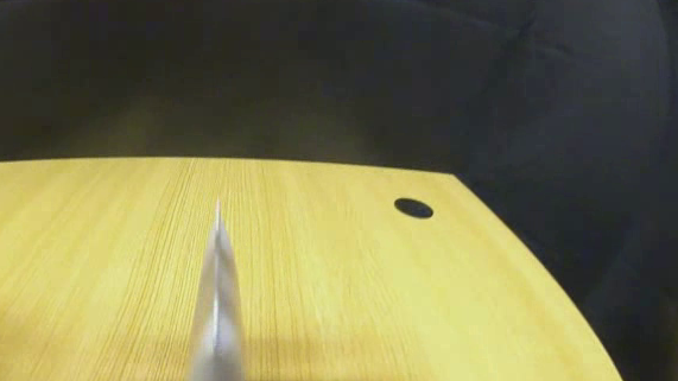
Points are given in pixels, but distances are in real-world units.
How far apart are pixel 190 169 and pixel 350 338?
34.4 centimetres

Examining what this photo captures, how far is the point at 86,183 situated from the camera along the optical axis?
0.41m

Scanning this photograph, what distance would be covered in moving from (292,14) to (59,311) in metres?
0.45

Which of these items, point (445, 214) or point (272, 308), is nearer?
point (272, 308)

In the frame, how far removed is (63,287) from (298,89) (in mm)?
392

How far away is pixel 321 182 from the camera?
51.4 cm

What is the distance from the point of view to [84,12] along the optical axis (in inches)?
13.74

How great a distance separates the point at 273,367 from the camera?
23.0 cm

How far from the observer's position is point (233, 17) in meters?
0.41

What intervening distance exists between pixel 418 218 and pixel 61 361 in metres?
0.42

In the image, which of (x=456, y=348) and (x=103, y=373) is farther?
(x=456, y=348)

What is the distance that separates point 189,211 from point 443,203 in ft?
1.12

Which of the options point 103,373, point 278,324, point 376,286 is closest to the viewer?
point 103,373

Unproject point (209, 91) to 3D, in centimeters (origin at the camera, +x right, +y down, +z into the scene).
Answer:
(-15.9, -15.1, 46.6)

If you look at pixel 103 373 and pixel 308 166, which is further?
pixel 308 166

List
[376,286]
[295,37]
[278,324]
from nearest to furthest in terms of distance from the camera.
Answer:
[278,324]
[376,286]
[295,37]

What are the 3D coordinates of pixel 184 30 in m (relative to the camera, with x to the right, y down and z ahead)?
(-0.168, -0.234, 0.408)

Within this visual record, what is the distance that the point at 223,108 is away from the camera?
1.596ft

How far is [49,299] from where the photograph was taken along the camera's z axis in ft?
0.75

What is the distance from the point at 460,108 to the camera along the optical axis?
1.858 feet

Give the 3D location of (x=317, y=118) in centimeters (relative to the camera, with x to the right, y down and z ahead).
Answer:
(-2.5, -11.5, 52.9)

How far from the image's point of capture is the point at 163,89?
1.462ft

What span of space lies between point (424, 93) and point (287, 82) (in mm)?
200
